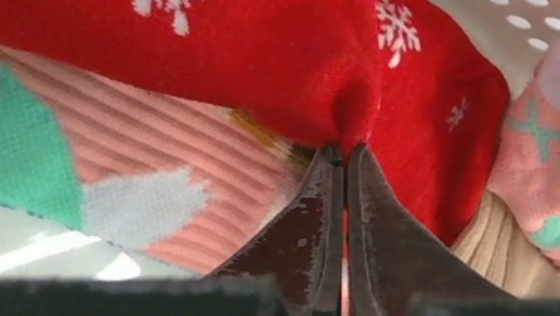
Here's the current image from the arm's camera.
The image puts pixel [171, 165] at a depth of 17.1 cm.
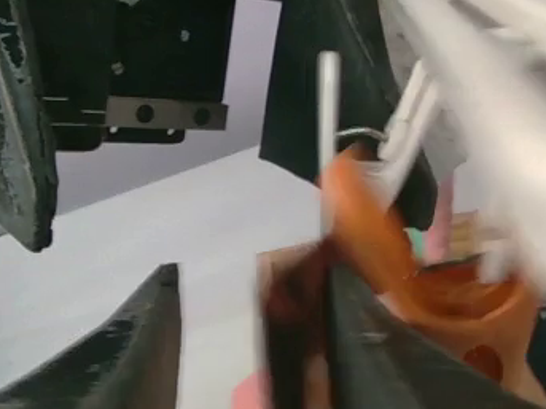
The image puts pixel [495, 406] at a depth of 7.7 cm.
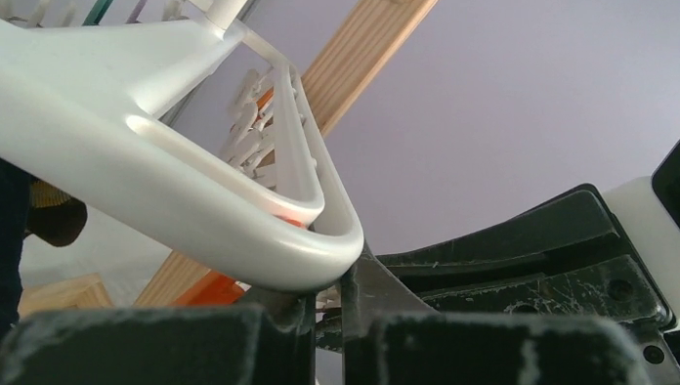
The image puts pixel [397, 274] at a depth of 16.3 cm.
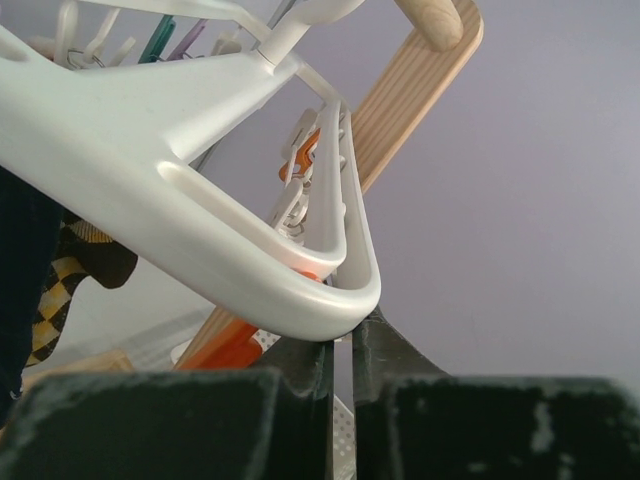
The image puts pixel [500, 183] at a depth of 65.6 cm.
